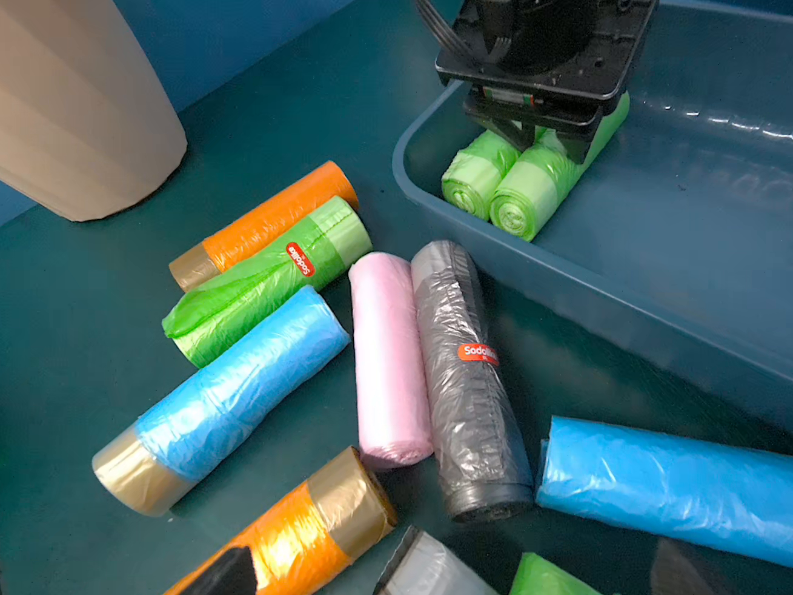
Rejecting the object shown lower in the frame, which of the orange roll at 261,227 or the blue roll at 204,418 would be chosen? Answer: the orange roll
If the orange roll at 261,227 were shoved to the left across the picture, would it head toward the middle or the edge? Answer: the edge
If a flashlight at the orange roll at 261,227 were aimed straight at the grey roll at 487,484, which way across the photo would its beam point, right or left? Answer: right
If someone meant to list the blue roll at 204,418 and the grey roll at 487,484 from right to left but mistakenly went left to right, which would they name first, the blue roll at 204,418 or the grey roll at 487,484? Answer: the blue roll
Going from the bottom of the image toward the top, which do you get to later: the grey roll at 487,484 or the orange roll at 261,227? Answer: the orange roll
